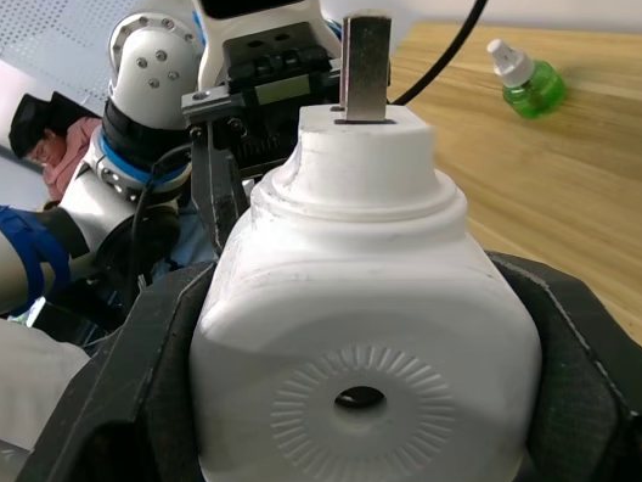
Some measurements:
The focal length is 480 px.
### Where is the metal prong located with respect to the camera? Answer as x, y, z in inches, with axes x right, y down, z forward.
(0.3, -1.2, 2.9)

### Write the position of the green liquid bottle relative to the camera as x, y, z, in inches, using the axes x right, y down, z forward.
(7.7, -4.5, 16.2)

